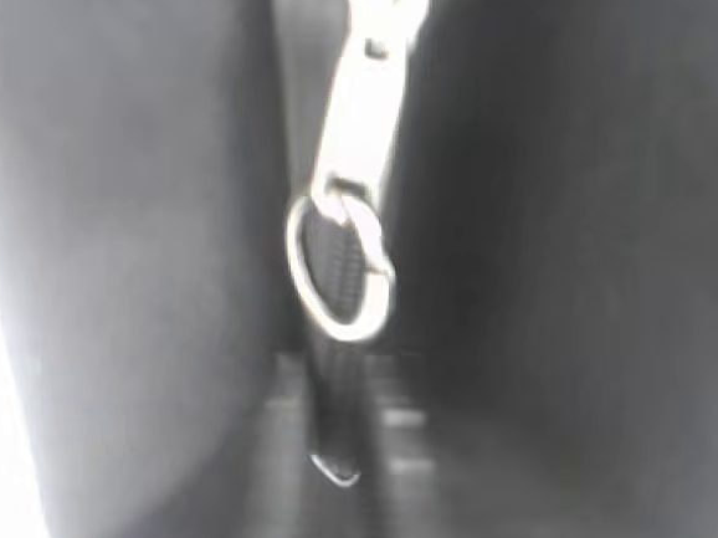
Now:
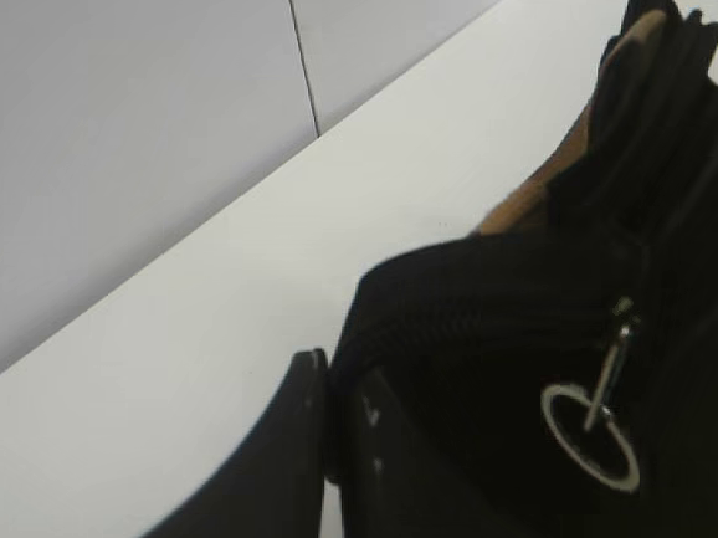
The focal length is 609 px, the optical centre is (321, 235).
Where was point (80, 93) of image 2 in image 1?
out of view
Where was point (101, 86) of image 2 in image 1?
out of view
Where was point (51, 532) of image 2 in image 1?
out of view
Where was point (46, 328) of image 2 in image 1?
out of view
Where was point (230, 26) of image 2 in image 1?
out of view
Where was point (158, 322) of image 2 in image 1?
out of view
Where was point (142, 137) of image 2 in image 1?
out of view
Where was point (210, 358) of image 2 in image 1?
out of view
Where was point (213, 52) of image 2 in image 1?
out of view
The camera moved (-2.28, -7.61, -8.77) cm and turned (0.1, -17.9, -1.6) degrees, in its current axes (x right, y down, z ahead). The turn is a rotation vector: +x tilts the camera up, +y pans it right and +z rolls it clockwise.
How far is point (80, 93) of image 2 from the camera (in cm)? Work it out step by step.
In image 1: out of view, so can't triangulate
Depth by eye ≈ 40.2 cm
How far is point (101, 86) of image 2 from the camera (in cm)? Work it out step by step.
In image 1: out of view, so can't triangulate
Depth by eye ≈ 41.1 cm
